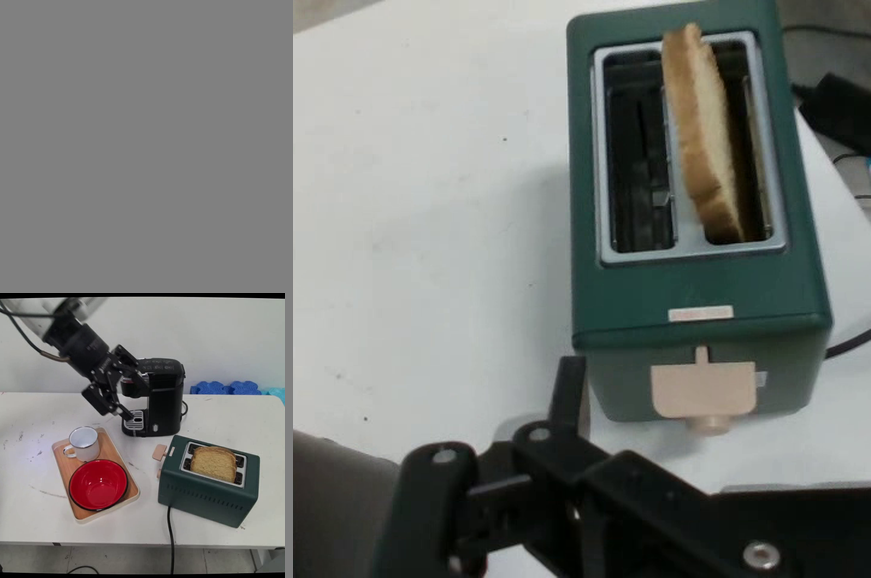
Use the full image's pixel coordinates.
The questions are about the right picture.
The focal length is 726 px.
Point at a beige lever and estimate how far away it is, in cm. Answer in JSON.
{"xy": [704, 390], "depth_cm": 34.6}
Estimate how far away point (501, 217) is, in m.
0.574
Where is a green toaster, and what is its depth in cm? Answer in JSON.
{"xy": [702, 283], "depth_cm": 35.2}
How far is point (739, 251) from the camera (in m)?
0.357
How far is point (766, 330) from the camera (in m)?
0.344
